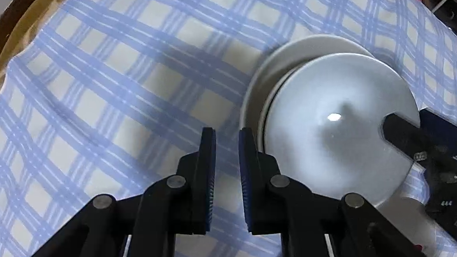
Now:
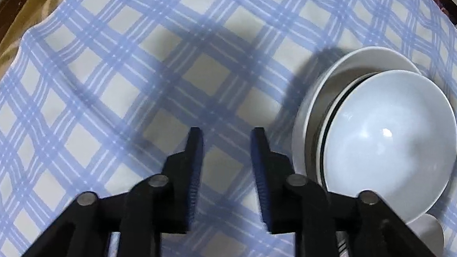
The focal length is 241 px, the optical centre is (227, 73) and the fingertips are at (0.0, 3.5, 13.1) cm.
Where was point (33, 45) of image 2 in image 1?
[17, 72]
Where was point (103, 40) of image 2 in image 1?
[75, 61]
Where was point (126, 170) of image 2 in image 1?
[102, 174]
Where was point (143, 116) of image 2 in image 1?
[111, 124]
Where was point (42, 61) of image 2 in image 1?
[25, 84]
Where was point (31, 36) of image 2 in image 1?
[15, 64]
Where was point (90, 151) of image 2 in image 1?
[69, 160]
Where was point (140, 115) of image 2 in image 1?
[108, 124]
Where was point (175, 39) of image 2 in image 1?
[134, 53]
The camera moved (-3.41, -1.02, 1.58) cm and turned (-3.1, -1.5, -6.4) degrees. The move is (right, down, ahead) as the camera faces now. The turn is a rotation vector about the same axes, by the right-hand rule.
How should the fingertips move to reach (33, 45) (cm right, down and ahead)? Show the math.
Match in image 1: (17, 72)
Lens distortion: too large to triangulate
Depth ~ 18.2 cm
Right of the camera ~ -19.4 cm
Down from the camera ~ -2.8 cm
Offset = (right, down, depth) - fingertips = (-19.4, -2.8, 18.2) - (0.0, 3.5, 13.1) = (-19.4, -6.3, 5.1) cm
Would the fingertips close on that exact spot? no
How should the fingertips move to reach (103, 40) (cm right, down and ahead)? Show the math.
Match in image 1: (75, 61)
Lens distortion: too large to triangulate
Depth ~ 19.8 cm
Right of the camera ~ -11.3 cm
Down from the camera ~ -3.0 cm
Offset = (right, down, depth) - fingertips = (-11.3, -3.0, 19.8) - (0.0, 3.5, 13.1) = (-11.3, -6.5, 6.7) cm
Would the fingertips close on that exact spot? no
